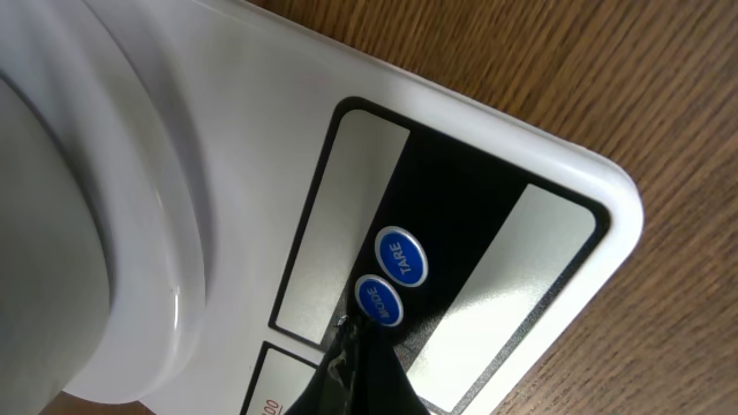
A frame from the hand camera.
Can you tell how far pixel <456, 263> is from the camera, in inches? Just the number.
3.1
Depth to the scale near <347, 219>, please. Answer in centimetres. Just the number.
8.3
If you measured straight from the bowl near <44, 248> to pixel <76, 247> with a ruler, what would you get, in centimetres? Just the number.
0.7
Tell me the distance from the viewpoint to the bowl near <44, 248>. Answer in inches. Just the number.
2.9
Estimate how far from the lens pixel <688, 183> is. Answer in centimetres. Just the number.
7.4
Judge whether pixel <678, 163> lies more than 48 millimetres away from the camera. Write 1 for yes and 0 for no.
1
